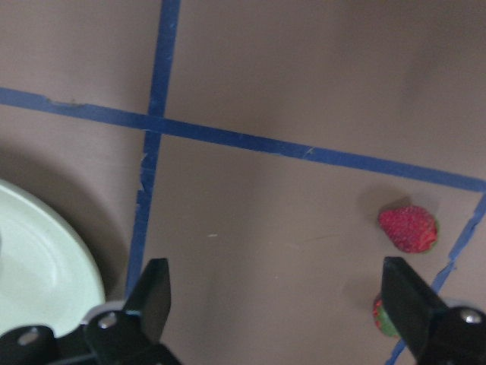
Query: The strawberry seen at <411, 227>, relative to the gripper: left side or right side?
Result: Right for the strawberry seen at <411, 227>.
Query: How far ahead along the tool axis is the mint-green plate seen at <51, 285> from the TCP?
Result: 7.8 cm in the pointing direction.
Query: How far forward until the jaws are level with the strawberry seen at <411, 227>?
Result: That'd be 7.5 cm.
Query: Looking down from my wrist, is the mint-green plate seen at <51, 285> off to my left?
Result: Yes
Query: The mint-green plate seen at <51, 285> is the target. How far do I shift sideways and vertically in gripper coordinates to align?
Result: It's 15.3 cm to the left and 5.3 cm down.
